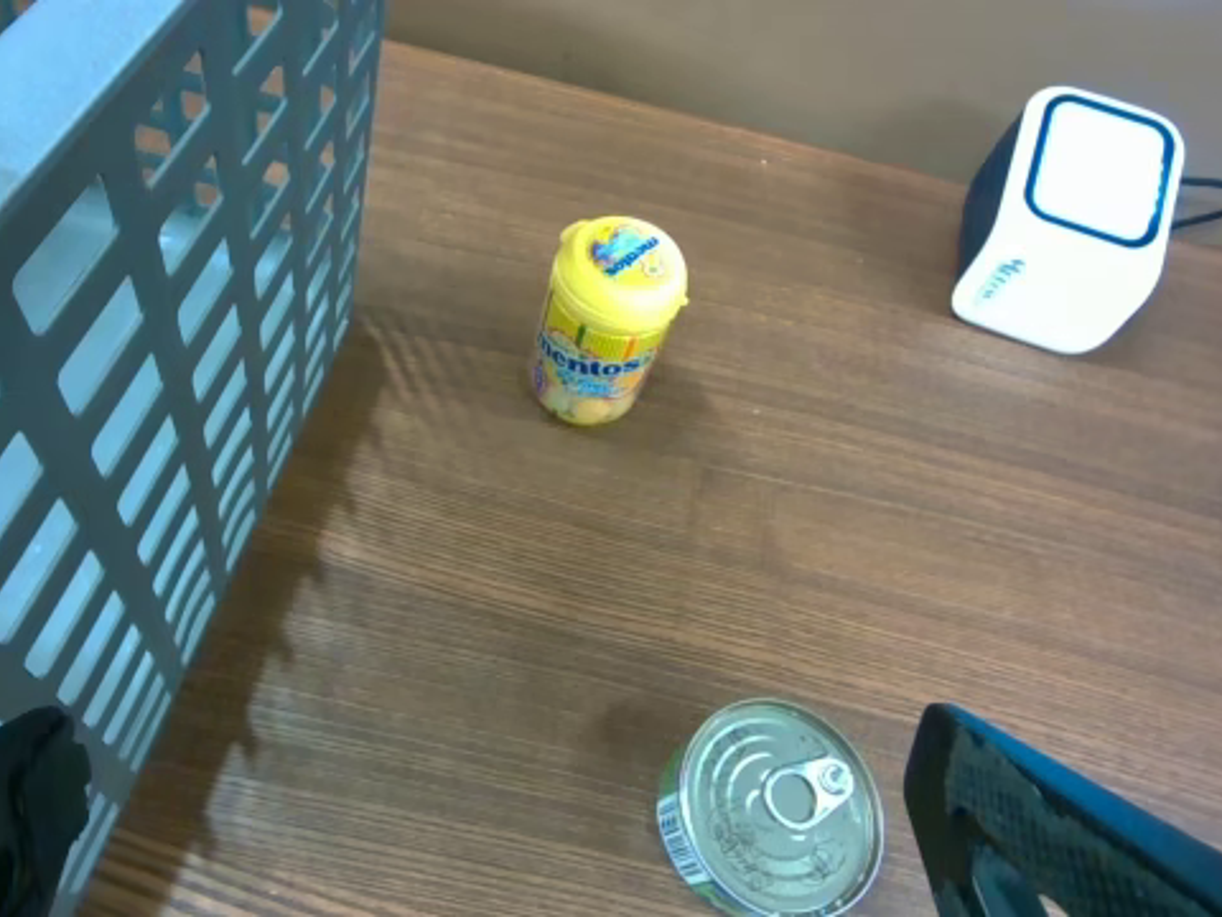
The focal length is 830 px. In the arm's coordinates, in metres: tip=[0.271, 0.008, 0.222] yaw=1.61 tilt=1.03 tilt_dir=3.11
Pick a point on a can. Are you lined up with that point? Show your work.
Can: at (770, 798)
Where the gripper would land, going straight down: (417, 909)
Offset right in the image ~ 0.123 m
Offset up in the image ~ 0.035 m
Image right, in the arm's axes = (cos(yaw), sin(yaw)) = (cos(1.61), sin(1.61)) = (-0.039, 0.999)
Image up, in the arm's axes = (-sin(yaw), cos(yaw)) = (-0.999, -0.039)
Move = offset right * image right + offset up * image up = 0.123 * (-0.039, 0.999) + 0.035 * (-0.999, -0.039) = (-0.040, 0.122) m
Goal = tip + move = (0.271, 0.008) + (-0.040, 0.122) = (0.231, 0.130) m
Distance to move = sqrt((-0.040)**2 + 0.122**2) = 0.128 m
Lined up (within 0.02 m)? 0.128 >= 0.02, so no
